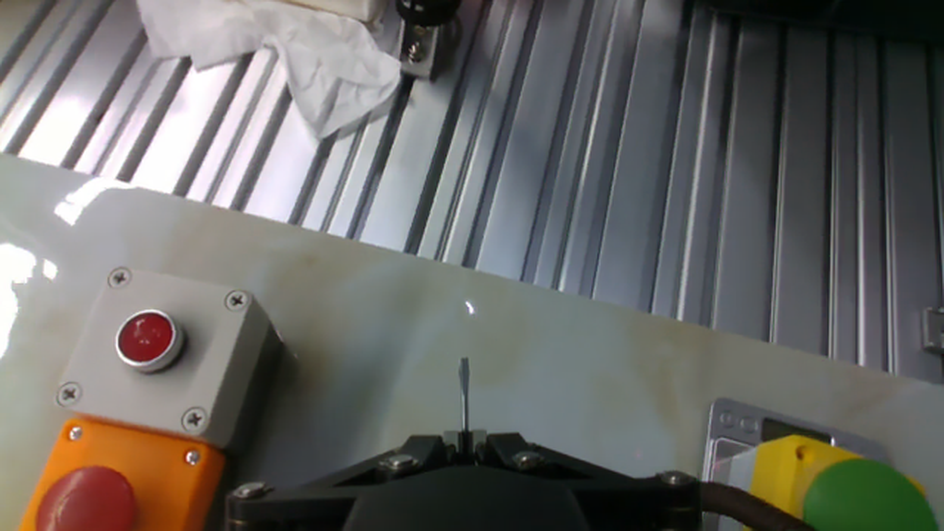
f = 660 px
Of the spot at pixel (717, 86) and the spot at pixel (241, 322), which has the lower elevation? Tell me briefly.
It's the spot at pixel (717, 86).
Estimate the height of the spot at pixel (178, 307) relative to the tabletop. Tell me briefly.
It's 3.2 inches up.
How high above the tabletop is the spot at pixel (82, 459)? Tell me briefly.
It's 2.5 inches up.
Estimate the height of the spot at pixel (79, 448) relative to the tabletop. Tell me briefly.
It's 2.5 inches up.
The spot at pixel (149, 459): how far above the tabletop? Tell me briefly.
Its height is 2.5 inches.
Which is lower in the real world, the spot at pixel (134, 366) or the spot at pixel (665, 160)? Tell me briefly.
The spot at pixel (665, 160) is lower.
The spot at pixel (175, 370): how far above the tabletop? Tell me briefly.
It's 3.2 inches up.
